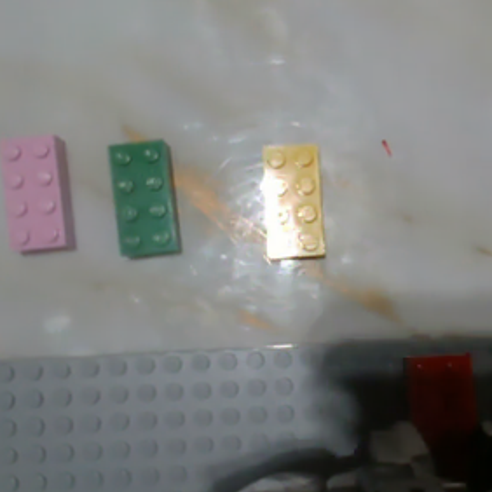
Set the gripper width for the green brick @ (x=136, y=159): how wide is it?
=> About 1.6cm
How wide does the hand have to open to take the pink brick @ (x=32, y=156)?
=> About 1.7cm
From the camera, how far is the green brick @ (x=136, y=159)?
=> About 22.5cm
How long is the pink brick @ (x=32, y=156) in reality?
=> About 3.2cm
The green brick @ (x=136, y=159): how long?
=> About 3.2cm
